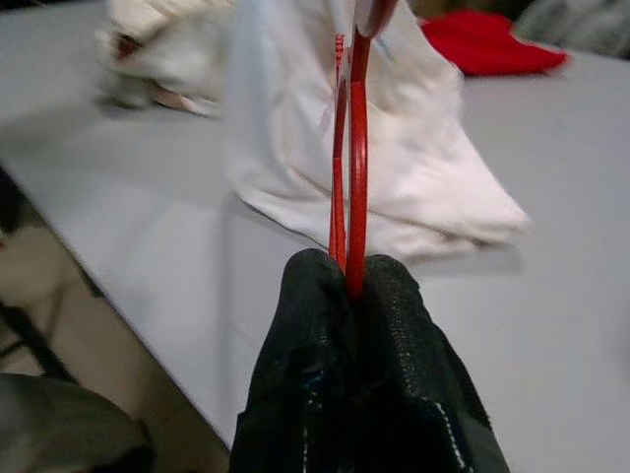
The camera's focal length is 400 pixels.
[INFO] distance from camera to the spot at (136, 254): 11.1 inches.
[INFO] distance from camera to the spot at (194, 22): 16.8 inches.
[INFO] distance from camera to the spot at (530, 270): 10.4 inches.
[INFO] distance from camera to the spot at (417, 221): 9.9 inches.
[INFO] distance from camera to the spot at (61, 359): 32.6 inches.
